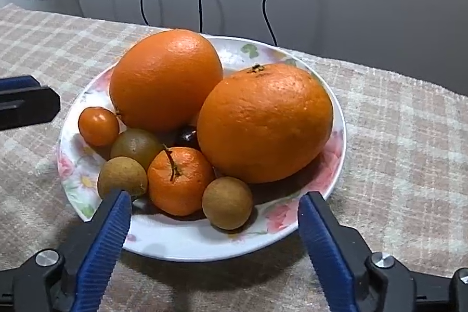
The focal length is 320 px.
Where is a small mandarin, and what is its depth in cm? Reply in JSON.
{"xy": [181, 181], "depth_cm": 15.8}
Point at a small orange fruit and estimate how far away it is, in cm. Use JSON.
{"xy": [99, 126], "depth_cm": 18.2}
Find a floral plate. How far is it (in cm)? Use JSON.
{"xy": [157, 243], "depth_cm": 14.0}
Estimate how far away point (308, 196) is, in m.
0.109
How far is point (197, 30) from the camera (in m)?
0.554
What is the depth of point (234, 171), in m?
0.157
